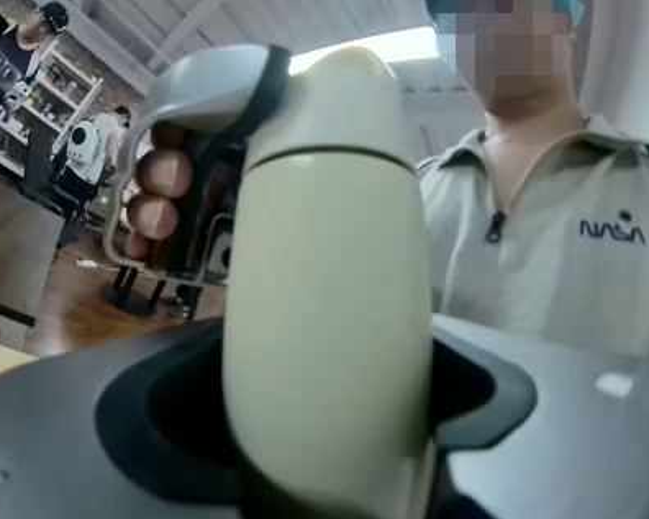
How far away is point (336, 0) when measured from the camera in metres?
1.18

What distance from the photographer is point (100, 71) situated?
2165mm

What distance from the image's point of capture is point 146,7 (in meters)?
1.57

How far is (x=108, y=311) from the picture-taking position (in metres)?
1.44

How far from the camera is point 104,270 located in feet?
6.34

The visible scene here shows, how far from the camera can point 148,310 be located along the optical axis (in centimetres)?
184.4

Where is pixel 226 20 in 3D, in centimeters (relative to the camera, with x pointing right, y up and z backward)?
(-99.1, 232.6, -161.7)

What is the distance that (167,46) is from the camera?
192.3cm

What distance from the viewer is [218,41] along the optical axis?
1.96 metres

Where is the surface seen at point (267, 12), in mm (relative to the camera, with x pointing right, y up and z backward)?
(-496, 2116, -1434)

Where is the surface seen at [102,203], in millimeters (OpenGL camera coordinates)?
(-3426, 678, -2955)

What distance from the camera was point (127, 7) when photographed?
156.8cm
